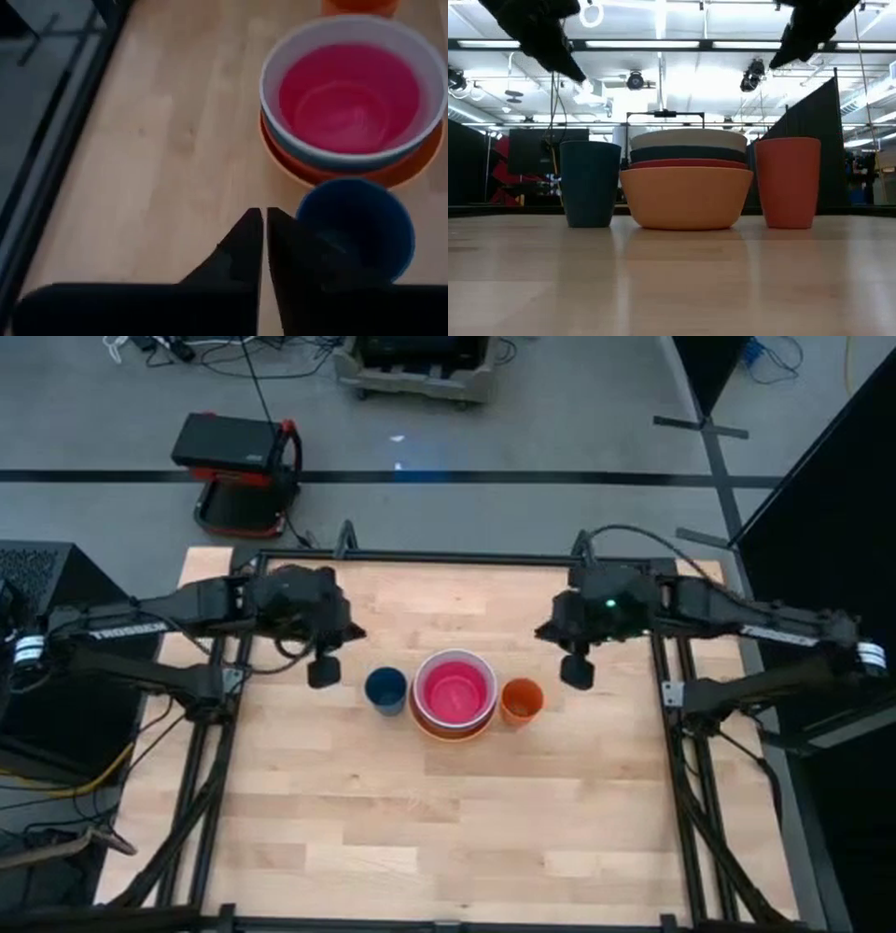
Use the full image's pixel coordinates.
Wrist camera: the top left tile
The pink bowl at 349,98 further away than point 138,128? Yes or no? no
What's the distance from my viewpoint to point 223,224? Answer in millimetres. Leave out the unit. 348
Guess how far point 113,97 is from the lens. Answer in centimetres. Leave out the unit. 48.6
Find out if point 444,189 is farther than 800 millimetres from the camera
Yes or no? no
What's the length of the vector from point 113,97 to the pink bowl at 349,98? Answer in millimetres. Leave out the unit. 353
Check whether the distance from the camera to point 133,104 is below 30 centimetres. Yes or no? no
